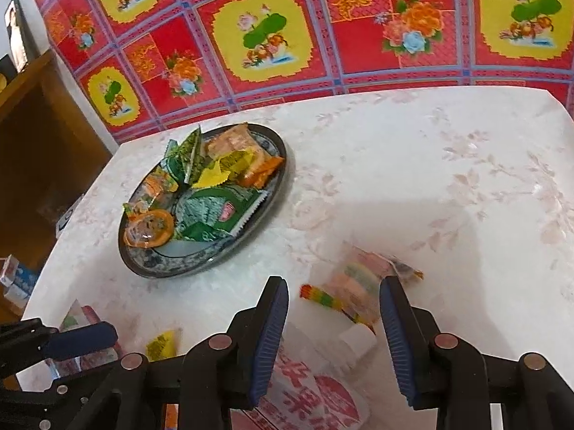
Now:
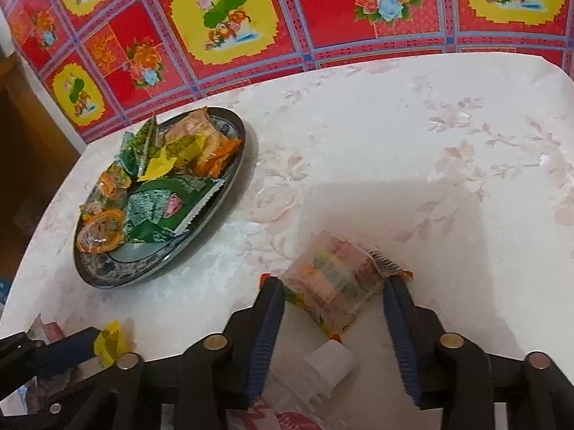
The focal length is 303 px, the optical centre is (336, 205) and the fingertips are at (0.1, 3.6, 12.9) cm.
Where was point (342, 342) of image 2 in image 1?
[371, 327]
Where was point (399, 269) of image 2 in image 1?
[411, 271]
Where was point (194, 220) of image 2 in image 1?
[245, 224]
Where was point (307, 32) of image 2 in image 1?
[338, 59]
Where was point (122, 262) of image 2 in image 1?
[169, 257]
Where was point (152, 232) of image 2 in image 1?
[202, 232]
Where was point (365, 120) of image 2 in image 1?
[389, 147]
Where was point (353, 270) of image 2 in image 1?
[379, 274]
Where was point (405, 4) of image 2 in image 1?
[427, 39]
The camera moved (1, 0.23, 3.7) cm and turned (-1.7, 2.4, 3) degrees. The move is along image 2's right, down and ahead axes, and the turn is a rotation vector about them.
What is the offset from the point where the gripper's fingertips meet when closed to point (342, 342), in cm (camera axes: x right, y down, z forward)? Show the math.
Match in image 1: (371, 327)
Lens distortion: small
With the camera's turn undone = (371, 327) rotated by (1.7, -2.4, -3) degrees = (364, 315)
Shift in y = 315 − 342 = -27 px
Pixels from centre = 315 − 205 = 110 px
Depth = (focal length × move down − pixels from centre × move ahead) / shift = (303 × 0.23 − 110 × 3.7) / (-27) = (69.69 − 407) / (-27) = -337.31 / (-27) = 12.5 cm
Right of the camera ≈ 0.3 cm
Down from the camera ≈ 6.1 cm
From the fingertips = (right, down, depth) − fingertips = (0.3, 6.1, 12.5) − (0.1, 3.6, 12.9) = (0.2, 2.5, -0.4) cm
Between the fingers? no
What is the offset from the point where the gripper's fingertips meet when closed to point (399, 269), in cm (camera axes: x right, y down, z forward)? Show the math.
Match in image 1: (411, 271)
Lens distortion: too large to triangulate
Depth by eye ≈ 12.8 cm
Right of the camera ≈ 2.8 cm
Down from the camera ≈ 2.8 cm
From the fingertips = (right, down, depth) − fingertips = (2.8, 2.8, 12.8) − (0.1, 3.6, 12.9) = (2.7, -0.8, -0.1) cm
Between the fingers? maybe
